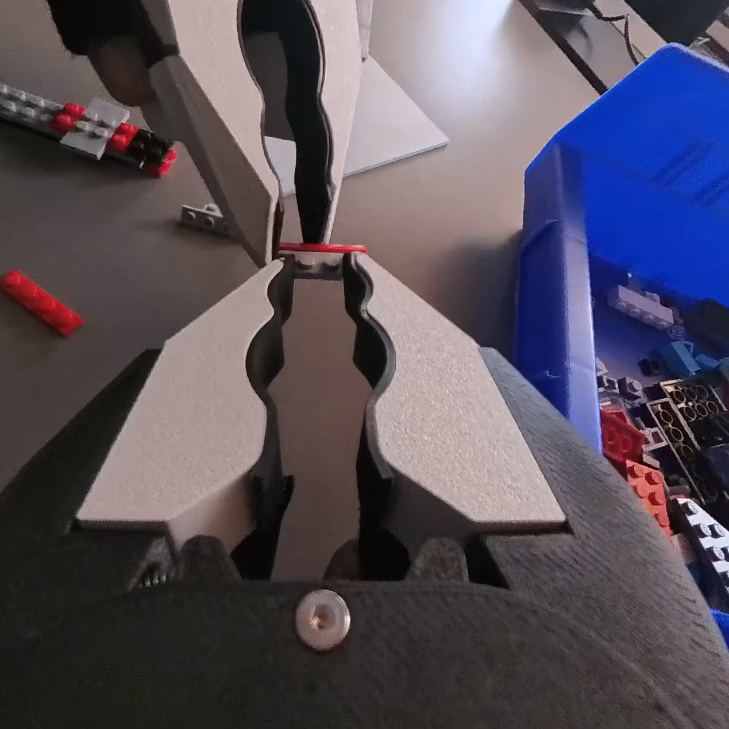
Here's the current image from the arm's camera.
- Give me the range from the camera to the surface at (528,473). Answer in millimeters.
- around 77 mm
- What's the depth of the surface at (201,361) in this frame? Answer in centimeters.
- around 8.9 cm
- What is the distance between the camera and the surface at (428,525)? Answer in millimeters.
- around 72 mm
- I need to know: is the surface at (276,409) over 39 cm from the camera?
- no
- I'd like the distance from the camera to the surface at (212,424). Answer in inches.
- around 3.1 in
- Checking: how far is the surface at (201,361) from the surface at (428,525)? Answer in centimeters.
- around 5.0 cm
